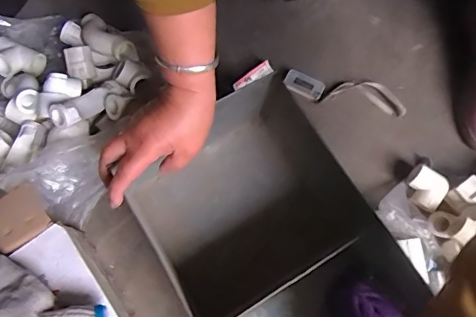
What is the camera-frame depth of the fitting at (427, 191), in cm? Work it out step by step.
Edge pixels: (407, 176), (443, 200)
True size across the line of sight ≈ 5.1 cm
Size in the image = √((443 - 407)² + (200 - 176)²) = 43 px
Focal length ≈ 440 px
Distance from the camera = focal length · true size / size in the image = 440 · 5.1 / 43 = 52.2 cm
